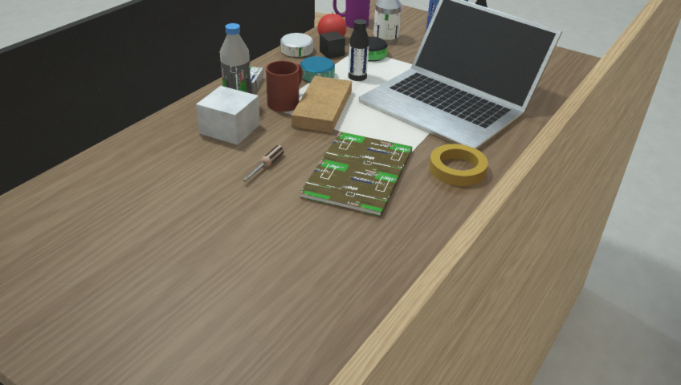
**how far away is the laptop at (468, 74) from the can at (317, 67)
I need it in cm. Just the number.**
36

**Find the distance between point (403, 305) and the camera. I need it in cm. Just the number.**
56

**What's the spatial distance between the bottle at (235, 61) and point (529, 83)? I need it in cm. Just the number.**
66

